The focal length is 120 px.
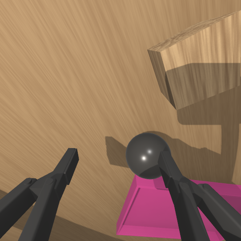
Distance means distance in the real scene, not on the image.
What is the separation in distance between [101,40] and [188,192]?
14.4 centimetres

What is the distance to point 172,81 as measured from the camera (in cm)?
9.1

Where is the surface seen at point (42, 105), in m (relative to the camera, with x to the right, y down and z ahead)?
(-0.097, -0.019, 0.154)

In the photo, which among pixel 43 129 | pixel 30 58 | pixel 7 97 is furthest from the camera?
pixel 43 129

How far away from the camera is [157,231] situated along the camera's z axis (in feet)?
1.101

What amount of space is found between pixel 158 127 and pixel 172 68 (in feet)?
0.319

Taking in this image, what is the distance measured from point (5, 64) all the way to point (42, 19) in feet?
0.206

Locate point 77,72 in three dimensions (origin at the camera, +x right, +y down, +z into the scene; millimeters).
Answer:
(-46, -52, 133)

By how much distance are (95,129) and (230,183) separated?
0.280 m

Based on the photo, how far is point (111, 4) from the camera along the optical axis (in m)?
0.105

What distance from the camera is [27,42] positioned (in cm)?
11.9

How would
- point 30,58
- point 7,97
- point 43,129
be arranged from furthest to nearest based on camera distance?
1. point 43,129
2. point 7,97
3. point 30,58

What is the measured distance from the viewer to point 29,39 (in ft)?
0.387

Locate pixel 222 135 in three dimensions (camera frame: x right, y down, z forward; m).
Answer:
(0.148, 0.022, 0.178)

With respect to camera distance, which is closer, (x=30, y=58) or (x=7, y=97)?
(x=30, y=58)

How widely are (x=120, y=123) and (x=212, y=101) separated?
4.59 inches

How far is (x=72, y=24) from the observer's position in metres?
0.112

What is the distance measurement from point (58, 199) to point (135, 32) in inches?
6.03

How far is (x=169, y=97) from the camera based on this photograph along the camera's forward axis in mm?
111

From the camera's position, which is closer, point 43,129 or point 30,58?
point 30,58

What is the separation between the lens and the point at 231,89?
0.469 feet

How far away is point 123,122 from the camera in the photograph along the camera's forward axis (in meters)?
0.166
